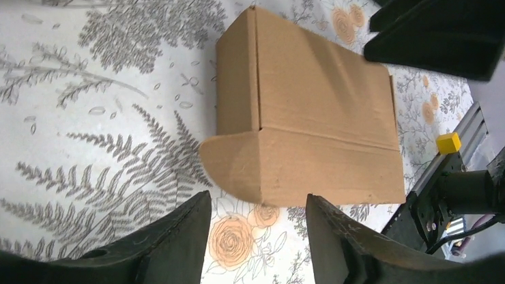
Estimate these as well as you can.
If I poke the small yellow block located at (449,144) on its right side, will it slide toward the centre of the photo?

yes

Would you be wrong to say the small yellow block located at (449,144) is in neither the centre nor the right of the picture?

yes

